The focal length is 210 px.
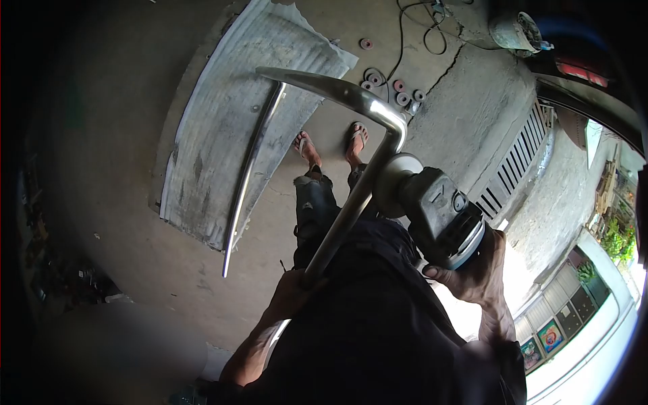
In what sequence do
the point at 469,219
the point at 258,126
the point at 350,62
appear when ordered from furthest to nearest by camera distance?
the point at 258,126 > the point at 350,62 > the point at 469,219

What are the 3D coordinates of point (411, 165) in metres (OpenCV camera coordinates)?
(0.084, -0.056, 0.212)

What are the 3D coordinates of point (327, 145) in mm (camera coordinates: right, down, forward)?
(-41, -435, 1219)

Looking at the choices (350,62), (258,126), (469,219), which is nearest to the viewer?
(469,219)

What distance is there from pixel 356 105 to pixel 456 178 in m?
1.38

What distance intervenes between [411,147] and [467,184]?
539 millimetres

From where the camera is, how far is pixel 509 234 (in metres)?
1.94

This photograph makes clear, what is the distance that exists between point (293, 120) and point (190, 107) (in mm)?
351

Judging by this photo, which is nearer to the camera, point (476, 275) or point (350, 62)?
point (476, 275)

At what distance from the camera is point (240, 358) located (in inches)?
11.74

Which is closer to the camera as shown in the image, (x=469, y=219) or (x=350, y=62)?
(x=469, y=219)

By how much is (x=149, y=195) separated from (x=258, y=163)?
22.65 inches

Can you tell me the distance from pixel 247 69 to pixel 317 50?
0.20 metres

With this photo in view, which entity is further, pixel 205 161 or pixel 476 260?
pixel 205 161

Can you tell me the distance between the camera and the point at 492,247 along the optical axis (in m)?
0.17

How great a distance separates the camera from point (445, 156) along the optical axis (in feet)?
3.97

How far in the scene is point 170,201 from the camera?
63.7 cm

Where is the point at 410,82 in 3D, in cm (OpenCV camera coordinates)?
(45.9, -81.0, 100.0)

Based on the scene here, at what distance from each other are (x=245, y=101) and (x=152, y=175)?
0.51m

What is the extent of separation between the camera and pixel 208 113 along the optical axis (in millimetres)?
495

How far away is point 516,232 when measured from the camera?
193.8 centimetres

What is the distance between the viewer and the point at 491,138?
111.1 cm

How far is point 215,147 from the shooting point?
55.6cm
